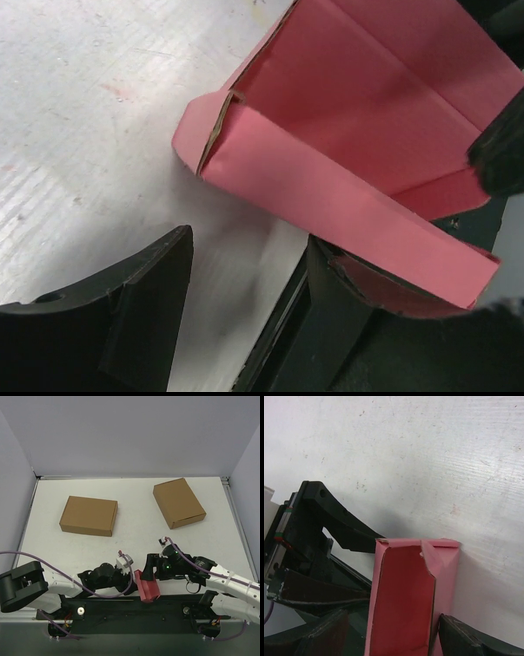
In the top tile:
The extra depth of the spot at pixel (91, 268) over the spot at pixel (49, 329) is 0.09 meters.
In camera coordinates, the spot at pixel (90, 37) has a depth of 0.15 meters.
The Euclidean distance from the spot at pixel (456, 197) to the spot at pixel (49, 329) measures 0.16 meters.
